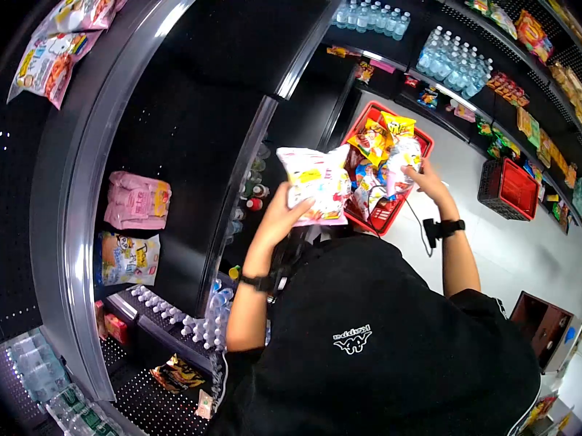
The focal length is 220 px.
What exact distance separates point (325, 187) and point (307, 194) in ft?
0.120

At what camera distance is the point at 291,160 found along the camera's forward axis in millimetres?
415

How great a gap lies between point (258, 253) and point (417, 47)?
165.7 centimetres

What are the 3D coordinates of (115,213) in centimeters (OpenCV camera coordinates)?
(-41.2, -1.4, 40.3)

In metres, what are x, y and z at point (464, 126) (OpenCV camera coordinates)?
(1.321, -0.732, 1.225)

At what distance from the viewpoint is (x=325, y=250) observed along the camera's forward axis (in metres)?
0.498

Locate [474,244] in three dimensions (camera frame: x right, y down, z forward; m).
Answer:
(1.388, 0.192, 1.259)

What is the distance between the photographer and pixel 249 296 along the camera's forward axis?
1.311ft

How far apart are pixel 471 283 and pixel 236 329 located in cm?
47.6

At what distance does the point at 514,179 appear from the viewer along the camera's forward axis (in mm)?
961

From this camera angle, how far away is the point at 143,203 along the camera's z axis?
1.572 ft

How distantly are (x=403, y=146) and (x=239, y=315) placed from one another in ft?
1.746

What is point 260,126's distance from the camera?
1.838 feet

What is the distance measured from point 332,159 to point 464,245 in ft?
1.083

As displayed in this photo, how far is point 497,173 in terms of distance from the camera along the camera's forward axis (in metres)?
1.082

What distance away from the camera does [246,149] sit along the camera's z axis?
0.565 meters

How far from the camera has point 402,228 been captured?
1333 mm
